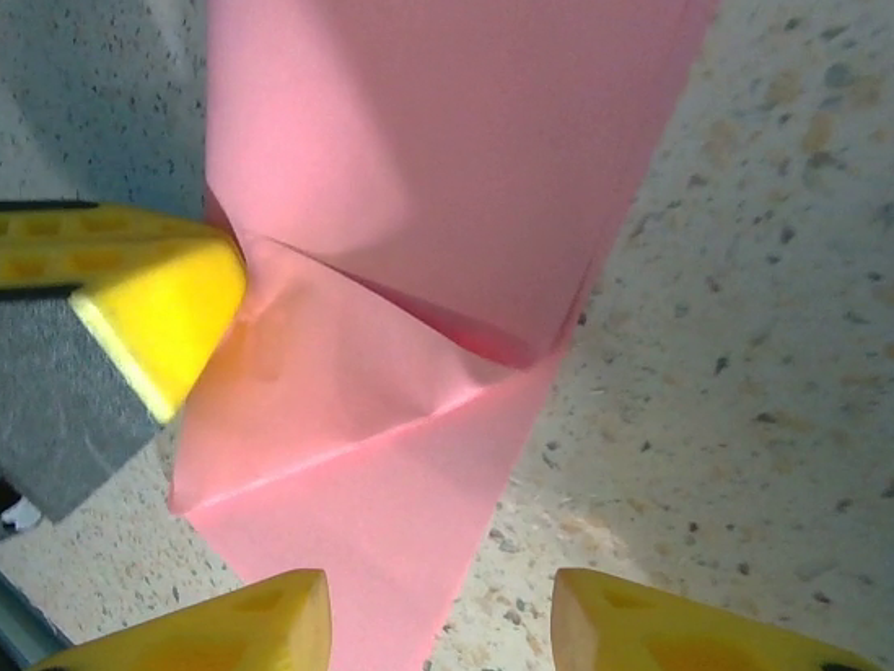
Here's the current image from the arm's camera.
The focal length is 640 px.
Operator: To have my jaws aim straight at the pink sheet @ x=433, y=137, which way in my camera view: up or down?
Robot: Up.
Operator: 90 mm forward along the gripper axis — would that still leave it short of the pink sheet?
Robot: Nope.
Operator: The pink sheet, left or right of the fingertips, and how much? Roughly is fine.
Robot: Left: 1 mm.
